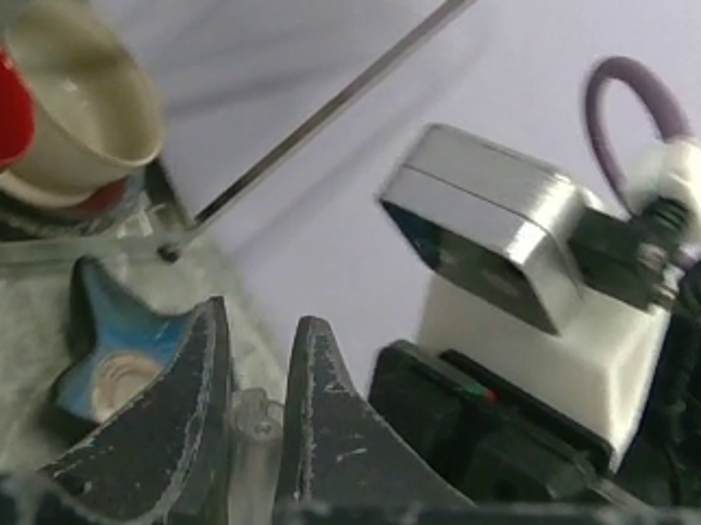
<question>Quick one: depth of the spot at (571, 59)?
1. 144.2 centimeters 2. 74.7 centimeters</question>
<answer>2</answer>
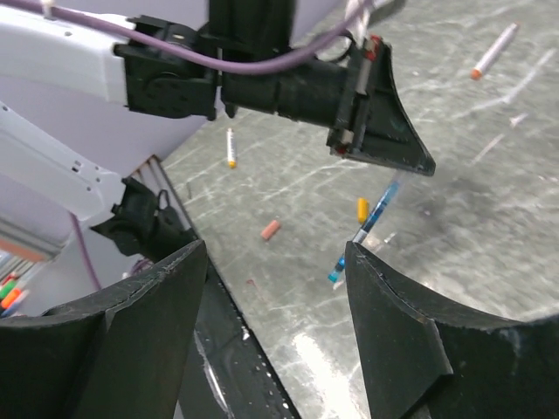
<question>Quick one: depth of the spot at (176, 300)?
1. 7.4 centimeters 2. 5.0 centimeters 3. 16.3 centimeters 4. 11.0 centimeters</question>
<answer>4</answer>
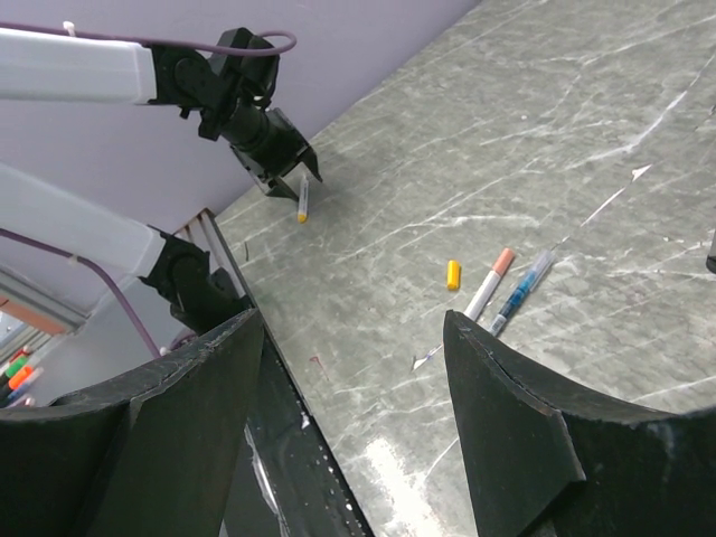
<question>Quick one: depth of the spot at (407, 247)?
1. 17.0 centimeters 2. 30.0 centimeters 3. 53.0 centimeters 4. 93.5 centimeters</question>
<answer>3</answer>
